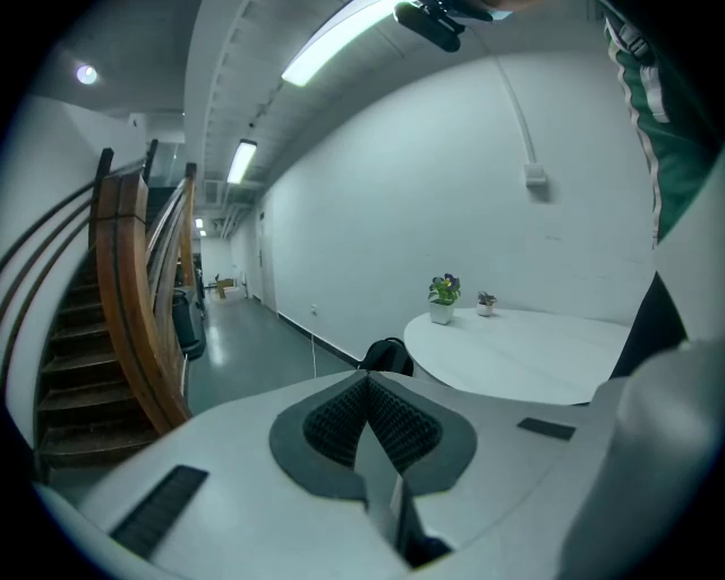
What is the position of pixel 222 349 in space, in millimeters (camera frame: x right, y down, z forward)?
(-1620, 712, 1554)

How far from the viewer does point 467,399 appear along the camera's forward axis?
0.202 feet

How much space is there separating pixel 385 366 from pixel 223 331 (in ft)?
7.78

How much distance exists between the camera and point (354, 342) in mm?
1405

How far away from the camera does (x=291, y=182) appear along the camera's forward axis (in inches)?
73.94

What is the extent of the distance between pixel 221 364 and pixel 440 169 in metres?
2.33

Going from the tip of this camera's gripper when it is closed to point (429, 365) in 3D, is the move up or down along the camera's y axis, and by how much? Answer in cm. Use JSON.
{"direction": "down", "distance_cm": 10.3}

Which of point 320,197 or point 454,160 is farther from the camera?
point 320,197

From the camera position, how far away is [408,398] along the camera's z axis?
6.9 cm

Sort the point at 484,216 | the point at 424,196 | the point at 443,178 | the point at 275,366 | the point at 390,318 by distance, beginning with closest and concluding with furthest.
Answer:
the point at 484,216, the point at 443,178, the point at 424,196, the point at 390,318, the point at 275,366

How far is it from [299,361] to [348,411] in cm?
167.4

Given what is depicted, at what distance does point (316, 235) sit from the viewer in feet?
5.21

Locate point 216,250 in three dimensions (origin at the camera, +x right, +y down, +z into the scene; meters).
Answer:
(-4.422, -1.081, 4.123)

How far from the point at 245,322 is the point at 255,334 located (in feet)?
2.05

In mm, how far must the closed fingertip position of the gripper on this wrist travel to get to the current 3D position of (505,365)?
344

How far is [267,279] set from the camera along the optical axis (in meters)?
2.85

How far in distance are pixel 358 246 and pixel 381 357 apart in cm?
77.7

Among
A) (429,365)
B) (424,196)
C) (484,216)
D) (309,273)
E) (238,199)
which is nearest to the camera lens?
(429,365)

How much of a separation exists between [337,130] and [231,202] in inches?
126.85

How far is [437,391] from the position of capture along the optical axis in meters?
0.07

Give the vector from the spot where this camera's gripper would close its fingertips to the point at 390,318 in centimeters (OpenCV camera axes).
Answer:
(15.8, 15.8, 100.9)

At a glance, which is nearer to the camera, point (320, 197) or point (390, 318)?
point (390, 318)

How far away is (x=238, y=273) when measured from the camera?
452.2 centimetres

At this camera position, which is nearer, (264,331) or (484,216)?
(484,216)

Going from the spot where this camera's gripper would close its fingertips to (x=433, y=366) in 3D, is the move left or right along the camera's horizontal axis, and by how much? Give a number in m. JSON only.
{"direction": "right", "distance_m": 0.127}

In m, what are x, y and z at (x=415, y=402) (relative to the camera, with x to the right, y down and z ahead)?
(0.022, 0.050, 0.065)

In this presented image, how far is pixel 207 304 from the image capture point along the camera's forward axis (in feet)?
10.57
